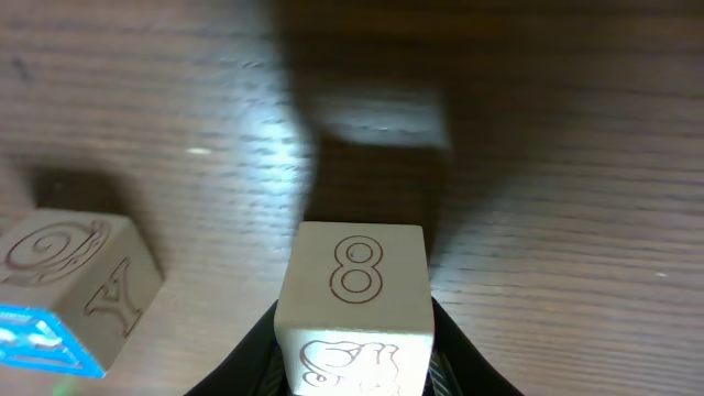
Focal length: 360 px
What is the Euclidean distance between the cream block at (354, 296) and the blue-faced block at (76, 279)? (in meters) 0.065
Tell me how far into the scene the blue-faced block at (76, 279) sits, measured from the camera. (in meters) 0.082
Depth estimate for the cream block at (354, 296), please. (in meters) 0.073
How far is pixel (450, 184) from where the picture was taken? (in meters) 0.079
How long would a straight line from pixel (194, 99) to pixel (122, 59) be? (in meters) 0.015
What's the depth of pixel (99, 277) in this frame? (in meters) 0.087
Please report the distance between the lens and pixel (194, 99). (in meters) 0.073
